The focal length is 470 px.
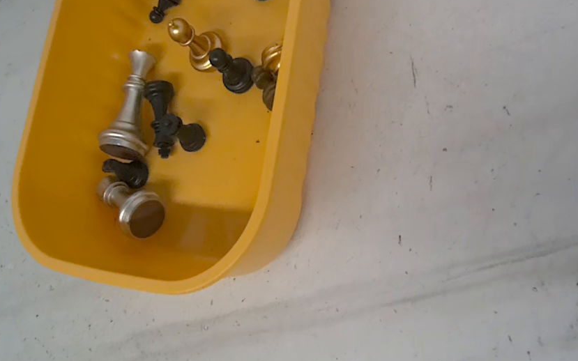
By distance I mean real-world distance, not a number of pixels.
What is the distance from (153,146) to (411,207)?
0.174 meters

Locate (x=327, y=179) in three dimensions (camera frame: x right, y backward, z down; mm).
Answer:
(22, -263, -1)

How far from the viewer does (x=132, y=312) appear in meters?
0.301

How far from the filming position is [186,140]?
0.950ft

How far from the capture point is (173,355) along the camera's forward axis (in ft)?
0.924

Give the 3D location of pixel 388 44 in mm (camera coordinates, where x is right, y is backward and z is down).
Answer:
(57, -264, -73)

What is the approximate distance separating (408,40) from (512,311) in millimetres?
143

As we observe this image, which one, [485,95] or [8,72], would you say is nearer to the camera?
[485,95]

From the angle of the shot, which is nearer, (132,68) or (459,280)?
(459,280)

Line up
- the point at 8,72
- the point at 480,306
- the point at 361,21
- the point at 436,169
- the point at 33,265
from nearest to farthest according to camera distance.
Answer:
1. the point at 480,306
2. the point at 436,169
3. the point at 361,21
4. the point at 33,265
5. the point at 8,72

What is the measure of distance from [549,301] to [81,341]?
277mm

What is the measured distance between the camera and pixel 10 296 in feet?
1.147

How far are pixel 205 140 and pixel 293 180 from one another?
0.084 m

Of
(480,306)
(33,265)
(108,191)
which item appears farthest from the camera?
(33,265)

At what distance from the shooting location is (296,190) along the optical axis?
24.4 centimetres

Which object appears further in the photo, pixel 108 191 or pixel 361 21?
pixel 108 191

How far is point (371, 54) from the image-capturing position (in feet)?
0.876

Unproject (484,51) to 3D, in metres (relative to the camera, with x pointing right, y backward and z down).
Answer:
(0.103, -0.240, -0.063)

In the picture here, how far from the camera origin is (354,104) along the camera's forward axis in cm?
26.5

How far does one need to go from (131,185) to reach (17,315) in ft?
0.416

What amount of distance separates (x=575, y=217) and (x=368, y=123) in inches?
4.37

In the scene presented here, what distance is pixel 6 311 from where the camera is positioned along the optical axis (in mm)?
348

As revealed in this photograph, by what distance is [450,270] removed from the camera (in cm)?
22.5
